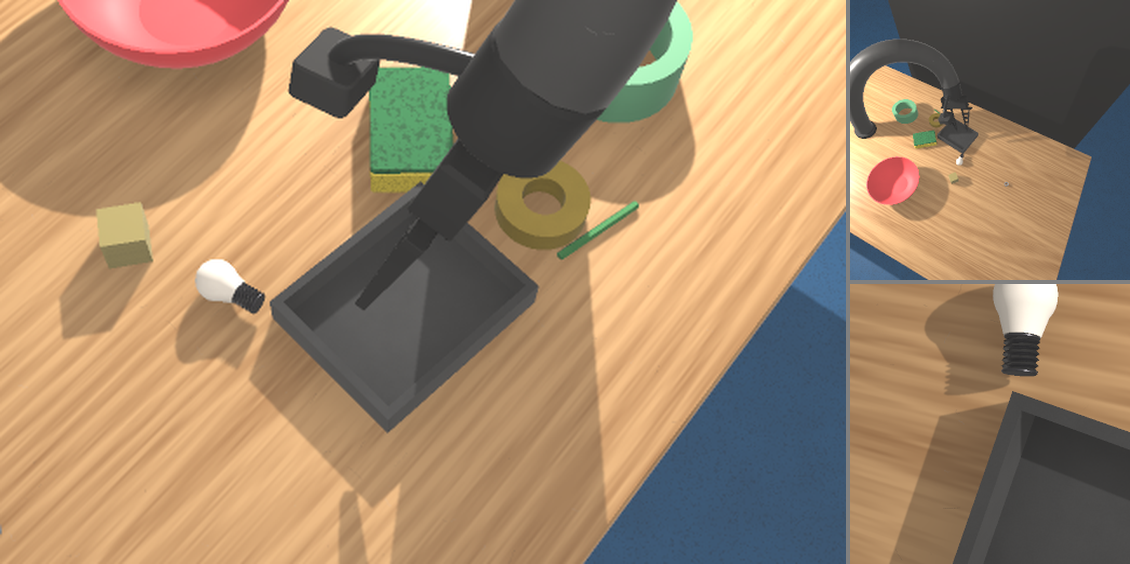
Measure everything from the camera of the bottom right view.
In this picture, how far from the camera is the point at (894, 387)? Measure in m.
0.238

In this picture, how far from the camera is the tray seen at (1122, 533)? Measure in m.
0.187

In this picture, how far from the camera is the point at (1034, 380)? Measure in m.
0.208

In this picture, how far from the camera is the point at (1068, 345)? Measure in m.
0.203

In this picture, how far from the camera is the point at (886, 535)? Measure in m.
0.235

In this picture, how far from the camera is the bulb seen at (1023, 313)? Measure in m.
0.185

